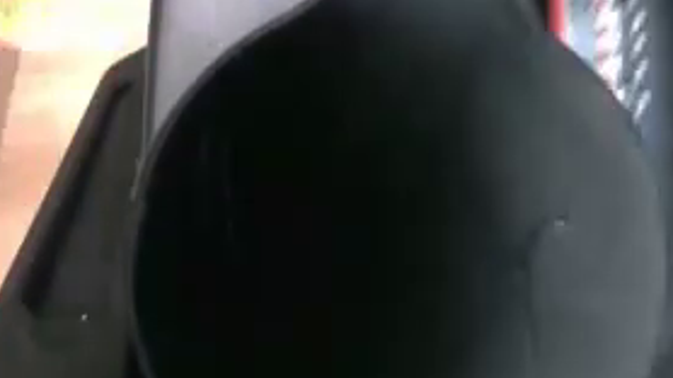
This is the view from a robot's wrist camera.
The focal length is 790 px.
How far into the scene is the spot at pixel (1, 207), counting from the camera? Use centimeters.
approximately 58.6 centimeters
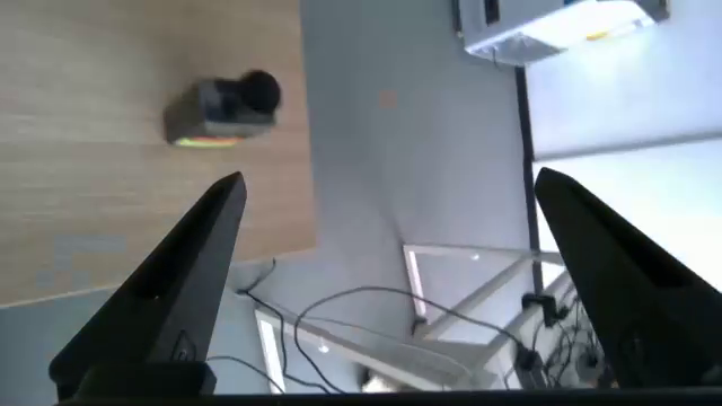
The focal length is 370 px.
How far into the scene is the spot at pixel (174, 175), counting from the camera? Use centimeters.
approximately 34.9 centimeters
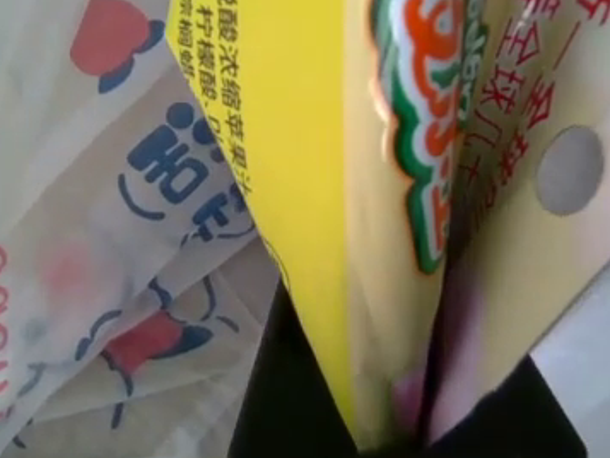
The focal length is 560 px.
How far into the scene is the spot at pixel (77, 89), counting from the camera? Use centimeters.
approximately 16.6 centimeters
